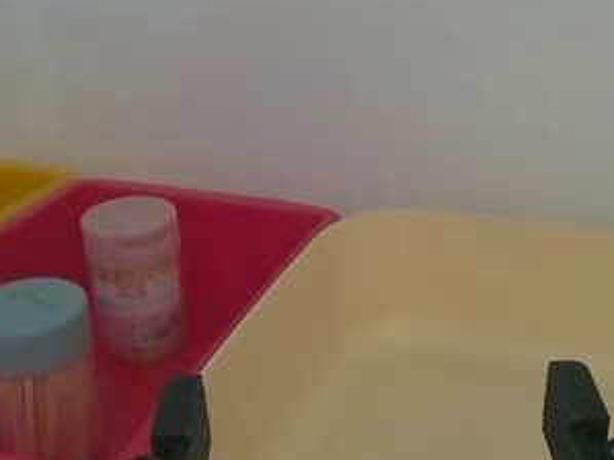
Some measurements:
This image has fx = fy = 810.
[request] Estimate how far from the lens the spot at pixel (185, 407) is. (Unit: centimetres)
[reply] 16.6 cm.
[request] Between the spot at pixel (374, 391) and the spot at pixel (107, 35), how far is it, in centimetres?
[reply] 29.9 cm.
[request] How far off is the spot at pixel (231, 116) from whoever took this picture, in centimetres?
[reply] 53.4 cm.
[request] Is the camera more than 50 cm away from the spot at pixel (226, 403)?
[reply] No.
